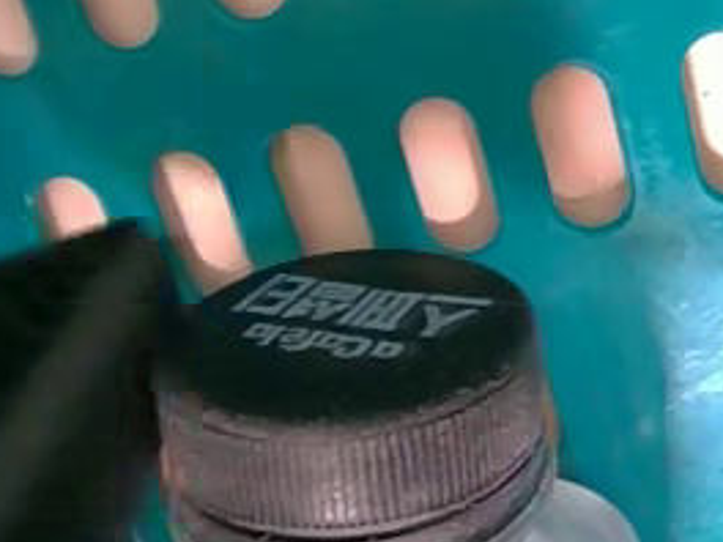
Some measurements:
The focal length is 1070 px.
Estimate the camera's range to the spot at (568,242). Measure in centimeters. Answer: about 14.5 centimeters
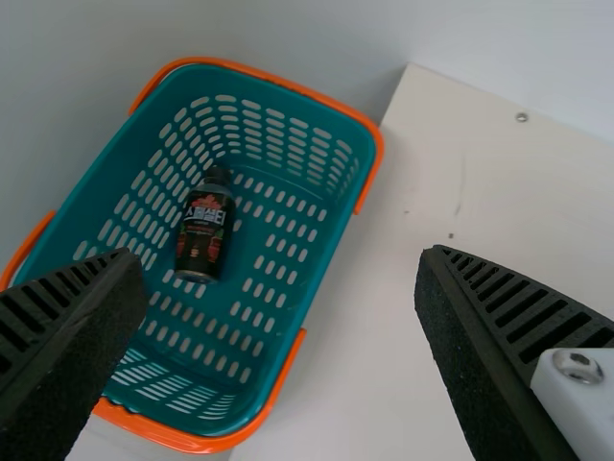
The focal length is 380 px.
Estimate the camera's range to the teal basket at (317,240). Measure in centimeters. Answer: about 57.4 centimeters
